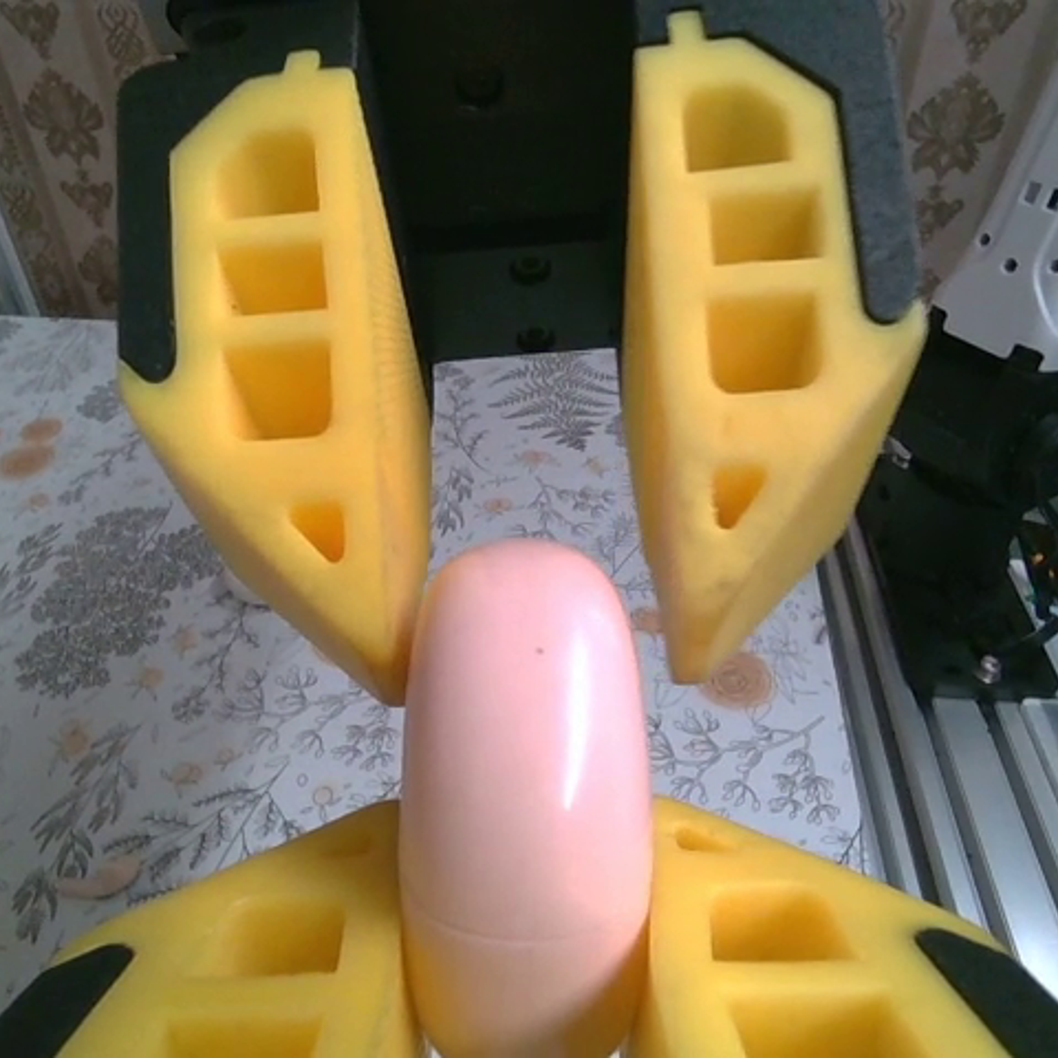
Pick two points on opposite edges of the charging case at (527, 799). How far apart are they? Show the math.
Actual span ≈ 1.9 cm
Edge pixels: (402, 799), (651, 799)
Span in the image = 651 − 402 = 249 px
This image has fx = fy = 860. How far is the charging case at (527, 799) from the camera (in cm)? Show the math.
Depth = focal length × actual span / span in the image = 860 × 1.9 / 249 = 6.6 cm
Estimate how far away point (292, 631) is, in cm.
46.8
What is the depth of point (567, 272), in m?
0.137
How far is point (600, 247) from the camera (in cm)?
13.4
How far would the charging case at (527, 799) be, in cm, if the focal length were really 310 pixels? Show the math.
Depth = focal length × actual span / span in the image = 310 × 1.9 / 249 = 2.4 cm
